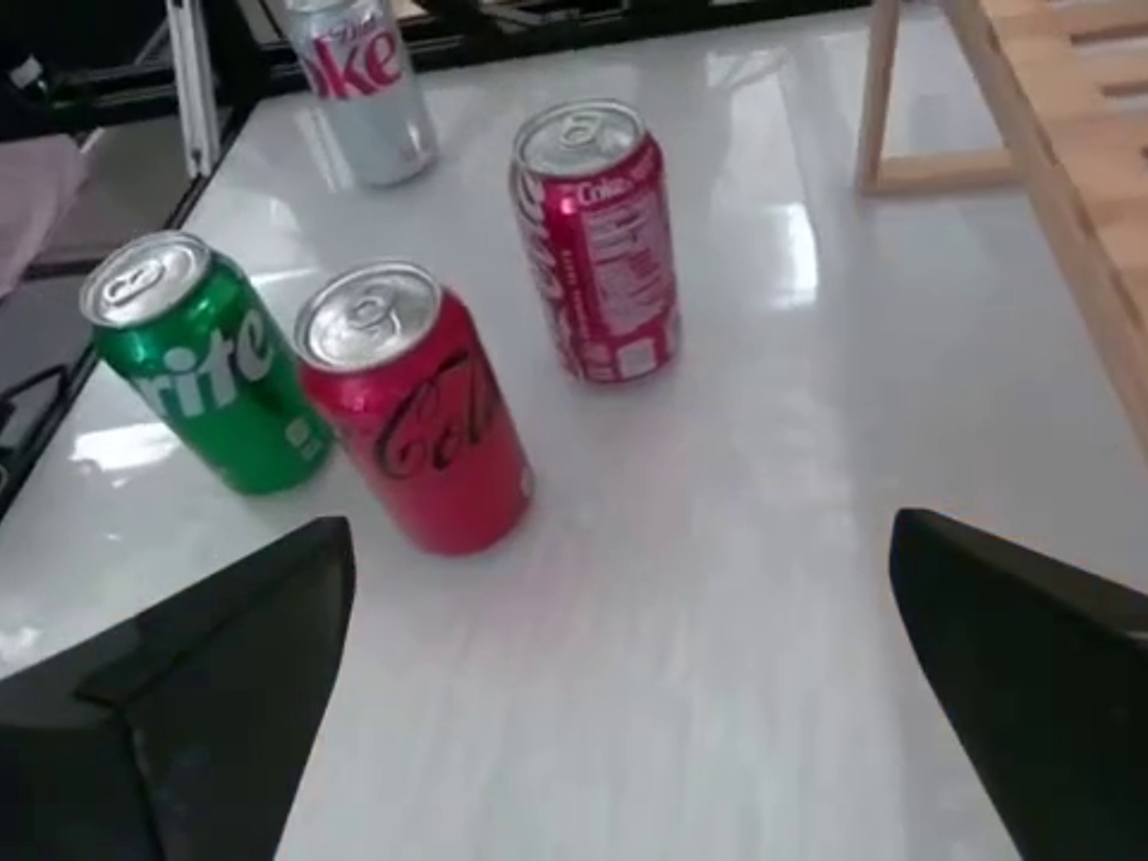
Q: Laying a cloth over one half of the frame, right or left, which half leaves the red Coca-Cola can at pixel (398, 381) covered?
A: Left.
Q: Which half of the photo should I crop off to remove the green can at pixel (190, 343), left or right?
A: Left.
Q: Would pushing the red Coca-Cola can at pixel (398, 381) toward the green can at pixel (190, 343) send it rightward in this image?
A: No.
